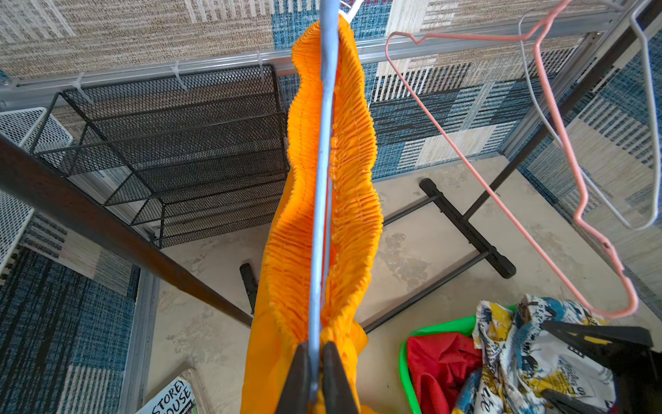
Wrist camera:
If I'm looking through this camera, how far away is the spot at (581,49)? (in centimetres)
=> Somewhere near 64.2 cm.
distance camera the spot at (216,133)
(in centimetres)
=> Approximately 46.7 cm.
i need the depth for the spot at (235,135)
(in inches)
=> 19.0 in or so.
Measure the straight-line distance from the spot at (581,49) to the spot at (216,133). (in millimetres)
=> Approximately 939 mm.
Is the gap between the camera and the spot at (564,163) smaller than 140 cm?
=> yes
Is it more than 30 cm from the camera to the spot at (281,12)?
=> yes
